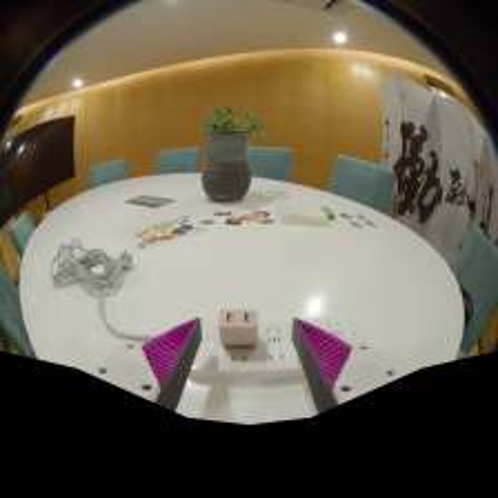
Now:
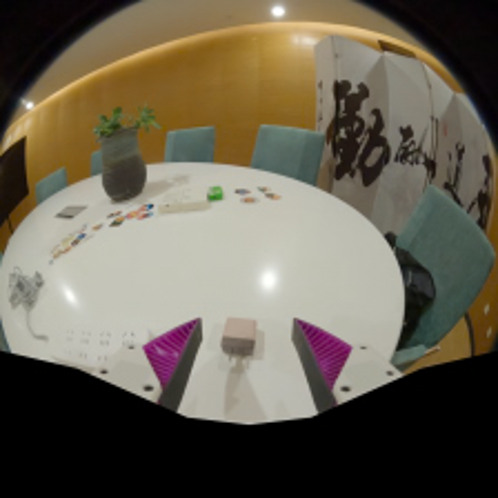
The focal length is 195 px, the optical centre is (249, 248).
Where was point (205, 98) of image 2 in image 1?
[272, 119]
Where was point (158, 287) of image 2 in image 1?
[324, 287]
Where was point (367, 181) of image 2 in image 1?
[423, 218]
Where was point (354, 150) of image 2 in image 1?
[415, 188]
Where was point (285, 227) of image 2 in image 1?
[393, 251]
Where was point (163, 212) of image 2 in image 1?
[287, 221]
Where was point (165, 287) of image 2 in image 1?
[330, 287]
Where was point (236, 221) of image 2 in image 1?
[357, 240]
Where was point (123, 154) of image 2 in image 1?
[235, 156]
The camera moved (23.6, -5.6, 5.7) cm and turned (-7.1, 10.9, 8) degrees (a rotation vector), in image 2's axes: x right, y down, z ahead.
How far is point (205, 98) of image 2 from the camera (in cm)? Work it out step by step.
In image 1: (272, 119)
Lens distortion: too large to triangulate
Depth ~ 202.2 cm
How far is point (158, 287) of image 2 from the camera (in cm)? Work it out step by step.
In image 1: (324, 287)
Lens distortion: too large to triangulate
Depth ~ 30.9 cm
